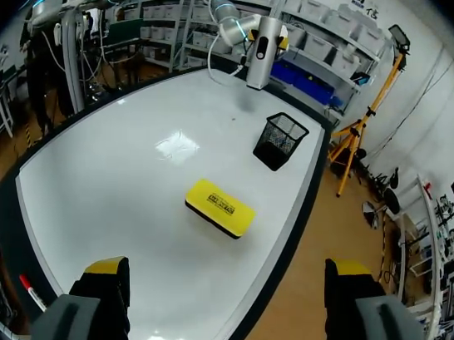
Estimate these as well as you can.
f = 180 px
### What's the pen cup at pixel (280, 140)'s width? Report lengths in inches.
Roughly 2.9 in.

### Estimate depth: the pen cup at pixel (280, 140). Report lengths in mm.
Looks like 330 mm.

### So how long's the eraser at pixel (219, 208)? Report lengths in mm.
It comes to about 109 mm.

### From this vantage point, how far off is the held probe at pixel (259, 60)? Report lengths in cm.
The depth is 30.9 cm.

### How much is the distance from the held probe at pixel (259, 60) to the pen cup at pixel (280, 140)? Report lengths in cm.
Approximately 19.0 cm.

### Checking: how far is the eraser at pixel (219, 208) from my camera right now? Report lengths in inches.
That's 10.5 in.

